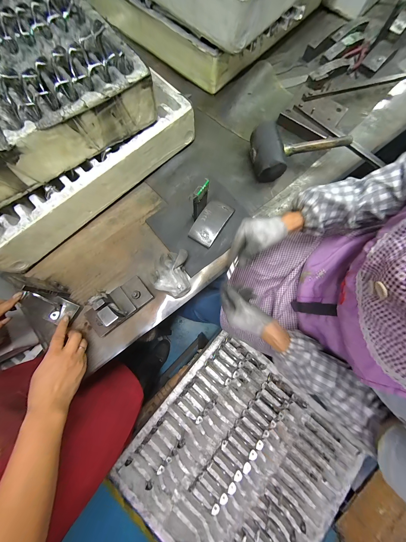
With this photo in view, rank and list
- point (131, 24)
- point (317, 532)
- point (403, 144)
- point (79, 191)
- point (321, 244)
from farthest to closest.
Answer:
point (403, 144) → point (131, 24) → point (317, 532) → point (321, 244) → point (79, 191)

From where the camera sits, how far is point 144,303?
0.385m

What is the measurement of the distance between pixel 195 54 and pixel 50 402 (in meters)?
0.821

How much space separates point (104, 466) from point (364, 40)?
1.410 m

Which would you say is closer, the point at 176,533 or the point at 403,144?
the point at 176,533

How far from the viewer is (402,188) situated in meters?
0.296

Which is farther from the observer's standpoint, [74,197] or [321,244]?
[321,244]

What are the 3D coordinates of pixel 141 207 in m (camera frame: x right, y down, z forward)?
(-0.155, -0.159, 0.461)

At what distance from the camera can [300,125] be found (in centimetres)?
48.9

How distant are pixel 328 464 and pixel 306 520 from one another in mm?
151

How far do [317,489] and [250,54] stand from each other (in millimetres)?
1203

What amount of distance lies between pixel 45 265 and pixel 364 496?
1196mm

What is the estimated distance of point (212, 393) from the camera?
60.8cm

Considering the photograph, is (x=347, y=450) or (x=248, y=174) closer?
(x=248, y=174)

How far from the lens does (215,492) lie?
1.768 ft

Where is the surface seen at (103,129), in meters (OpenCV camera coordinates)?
(-0.185, -0.261, 0.340)

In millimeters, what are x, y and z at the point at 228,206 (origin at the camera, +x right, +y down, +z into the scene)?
(62, -157, 444)

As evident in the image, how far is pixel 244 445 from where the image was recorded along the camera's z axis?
1.867 ft

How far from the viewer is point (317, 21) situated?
0.637 meters

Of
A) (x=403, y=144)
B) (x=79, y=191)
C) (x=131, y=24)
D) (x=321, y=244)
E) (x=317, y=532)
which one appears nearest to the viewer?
(x=79, y=191)

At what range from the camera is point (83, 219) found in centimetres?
42.0

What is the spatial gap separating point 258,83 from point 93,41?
41.4 centimetres

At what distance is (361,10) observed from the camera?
0.634 m
